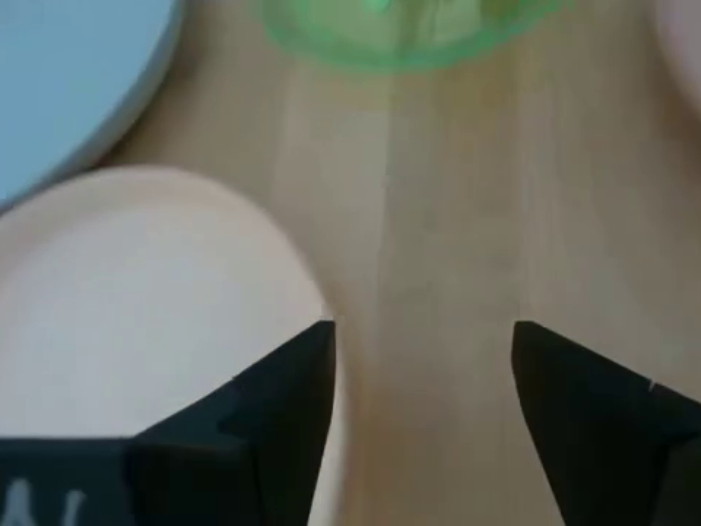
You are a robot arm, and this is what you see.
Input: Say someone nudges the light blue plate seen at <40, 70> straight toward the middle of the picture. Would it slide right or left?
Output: right
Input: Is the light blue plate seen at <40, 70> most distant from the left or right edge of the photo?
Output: right
